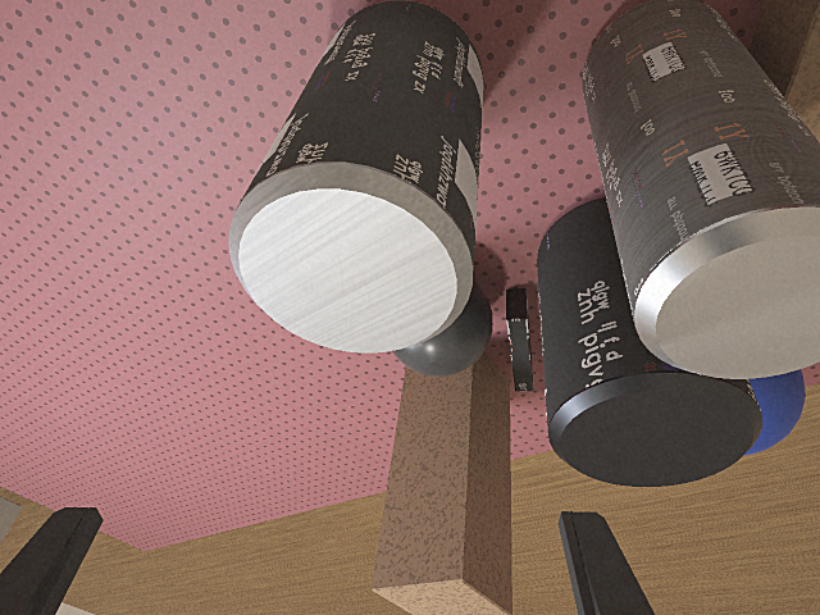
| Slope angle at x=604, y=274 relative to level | 90 deg |
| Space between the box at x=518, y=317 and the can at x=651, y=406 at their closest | 1.1cm |
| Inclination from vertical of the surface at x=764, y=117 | 0 deg |
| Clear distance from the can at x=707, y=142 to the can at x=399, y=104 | 3.8cm |
